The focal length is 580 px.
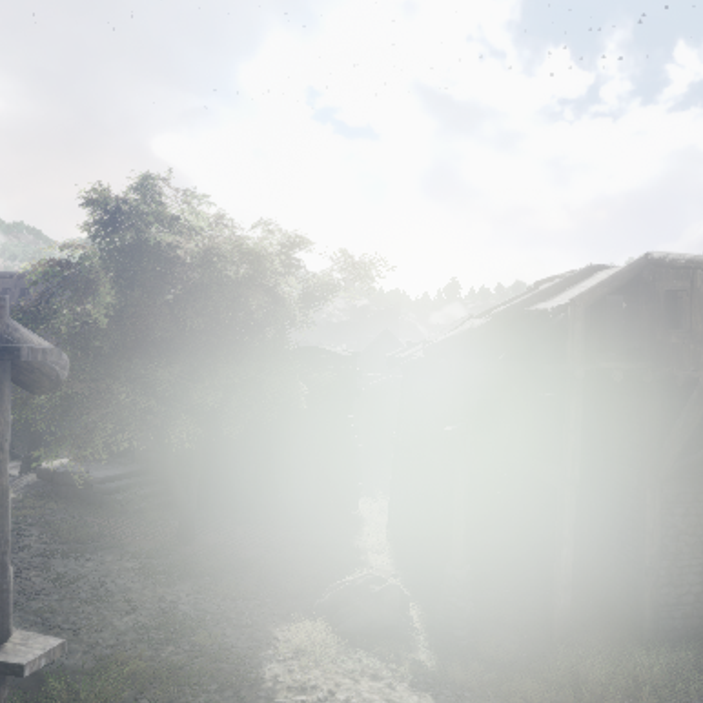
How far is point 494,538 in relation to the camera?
1884 cm

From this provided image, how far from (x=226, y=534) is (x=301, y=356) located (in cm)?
700

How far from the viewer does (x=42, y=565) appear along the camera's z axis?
667 inches

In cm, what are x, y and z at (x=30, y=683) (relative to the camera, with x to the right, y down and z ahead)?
(-557, 584, 1160)

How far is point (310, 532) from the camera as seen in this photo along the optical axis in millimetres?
22134

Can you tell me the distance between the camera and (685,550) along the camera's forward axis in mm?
14371

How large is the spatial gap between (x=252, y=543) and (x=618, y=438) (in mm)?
12134

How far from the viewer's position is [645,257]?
48.6 feet

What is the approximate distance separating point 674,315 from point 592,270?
11.1 ft

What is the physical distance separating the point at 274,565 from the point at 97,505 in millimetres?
9071

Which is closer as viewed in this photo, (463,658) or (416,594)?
(463,658)

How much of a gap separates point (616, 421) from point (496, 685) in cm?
757

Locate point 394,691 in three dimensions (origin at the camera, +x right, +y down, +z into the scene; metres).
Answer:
(0.93, 6.62, 11.88)

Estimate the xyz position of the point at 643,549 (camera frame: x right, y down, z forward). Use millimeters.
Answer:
(7450, 5003, 14296)

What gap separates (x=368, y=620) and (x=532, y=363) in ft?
24.8

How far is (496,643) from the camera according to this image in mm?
14013

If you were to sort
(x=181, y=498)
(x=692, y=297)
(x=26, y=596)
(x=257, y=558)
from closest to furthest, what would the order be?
(x=692, y=297), (x=26, y=596), (x=257, y=558), (x=181, y=498)

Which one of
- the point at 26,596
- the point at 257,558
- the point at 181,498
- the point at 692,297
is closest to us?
the point at 692,297

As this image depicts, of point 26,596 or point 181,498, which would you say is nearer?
point 26,596

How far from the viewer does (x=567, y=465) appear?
14.2 m

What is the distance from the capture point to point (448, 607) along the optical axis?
14.2 meters

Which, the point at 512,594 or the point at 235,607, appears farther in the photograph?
the point at 512,594

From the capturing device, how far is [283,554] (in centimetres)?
1776
